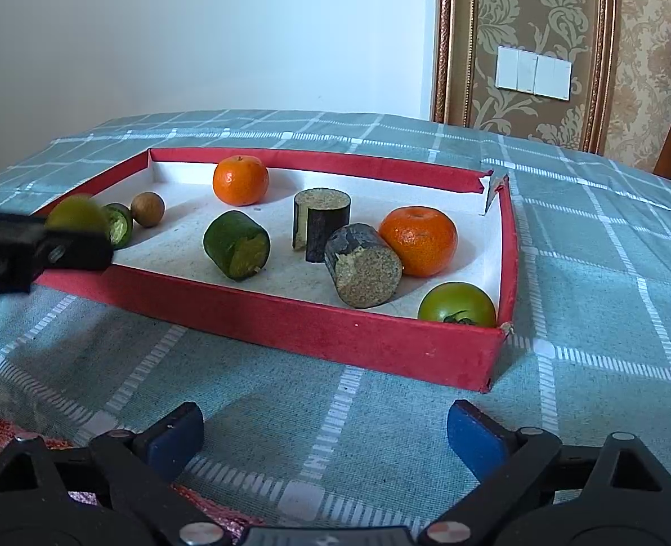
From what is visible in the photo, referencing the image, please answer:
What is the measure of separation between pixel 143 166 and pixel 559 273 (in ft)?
1.187

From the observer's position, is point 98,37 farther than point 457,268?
Yes

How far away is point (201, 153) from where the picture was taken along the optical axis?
356 millimetres

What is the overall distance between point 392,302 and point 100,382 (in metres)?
0.149

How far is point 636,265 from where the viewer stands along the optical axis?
26.6cm

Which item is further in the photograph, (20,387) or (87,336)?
(87,336)

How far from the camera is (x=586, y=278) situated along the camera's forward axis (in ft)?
0.811

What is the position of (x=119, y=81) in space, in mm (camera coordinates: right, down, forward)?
(-501, -463, 827)

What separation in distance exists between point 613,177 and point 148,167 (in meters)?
0.543

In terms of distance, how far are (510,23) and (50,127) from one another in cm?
110.1

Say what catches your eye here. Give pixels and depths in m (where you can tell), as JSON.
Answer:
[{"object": "green fruit", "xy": [74, 213]}, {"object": "green tomato", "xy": [457, 304], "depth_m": 0.171}, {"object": "tray", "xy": [330, 328], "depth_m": 0.166}, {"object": "small brown fruit", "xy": [147, 208], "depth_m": 0.280}]

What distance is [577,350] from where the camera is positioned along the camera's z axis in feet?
0.617

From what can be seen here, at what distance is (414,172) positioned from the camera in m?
0.313

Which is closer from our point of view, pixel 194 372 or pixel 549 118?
pixel 194 372

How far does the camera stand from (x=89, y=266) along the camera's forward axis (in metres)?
0.123

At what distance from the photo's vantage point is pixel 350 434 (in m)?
0.150

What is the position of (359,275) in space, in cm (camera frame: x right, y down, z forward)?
(1.2, 0.1, 20.2)

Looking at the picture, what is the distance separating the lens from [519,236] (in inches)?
11.49
